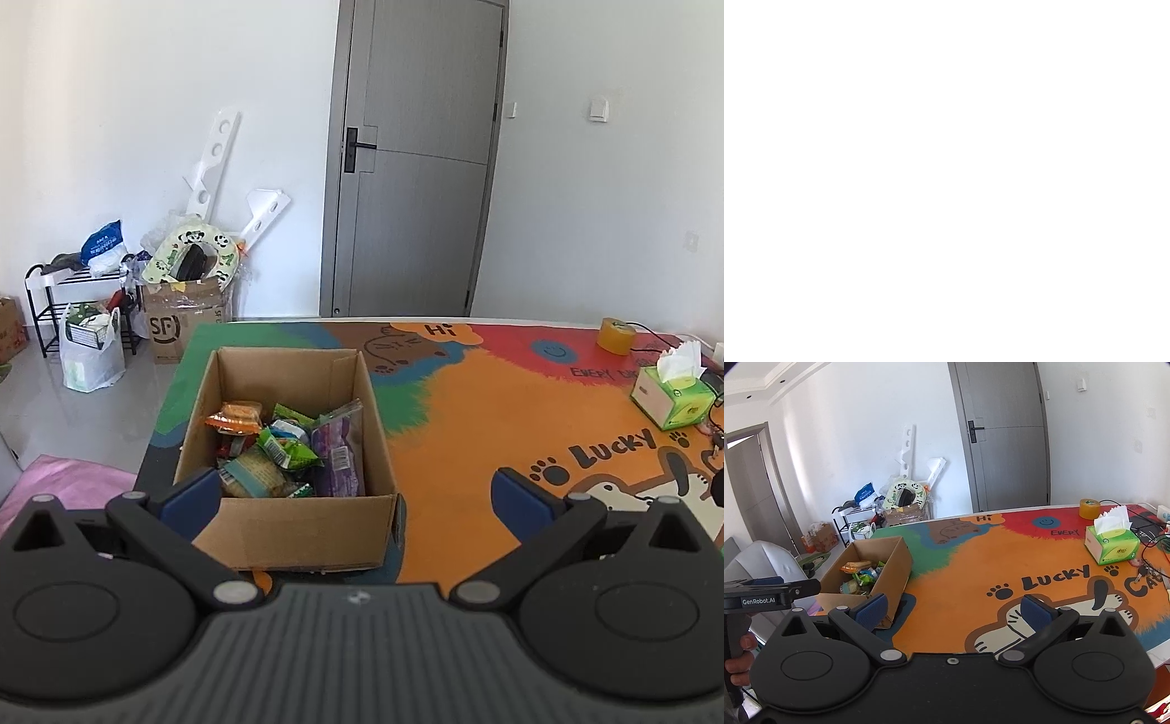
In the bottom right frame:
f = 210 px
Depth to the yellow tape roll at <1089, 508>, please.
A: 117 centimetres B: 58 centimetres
B
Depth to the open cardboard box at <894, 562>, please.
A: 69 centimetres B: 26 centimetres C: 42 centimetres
C
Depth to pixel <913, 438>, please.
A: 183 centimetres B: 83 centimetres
A
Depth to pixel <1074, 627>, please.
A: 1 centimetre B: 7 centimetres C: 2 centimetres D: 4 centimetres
B
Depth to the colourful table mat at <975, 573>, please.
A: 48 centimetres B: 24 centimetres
A
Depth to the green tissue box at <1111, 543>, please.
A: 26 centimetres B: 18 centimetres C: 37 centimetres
C
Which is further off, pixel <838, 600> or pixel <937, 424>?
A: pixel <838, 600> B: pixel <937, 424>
B
